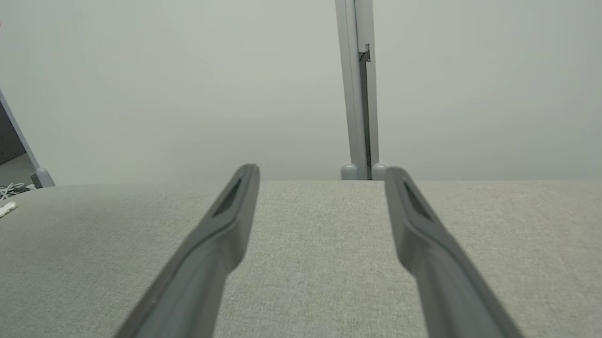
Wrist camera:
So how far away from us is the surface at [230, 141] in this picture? 79.1 centimetres
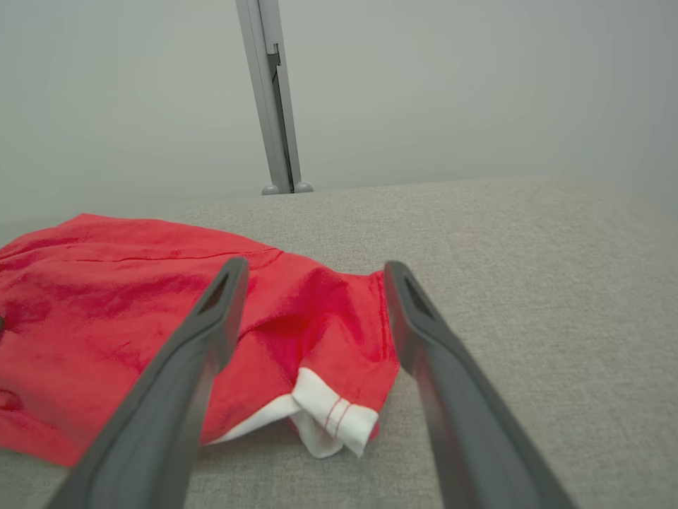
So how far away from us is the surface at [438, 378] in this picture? 7.1 centimetres
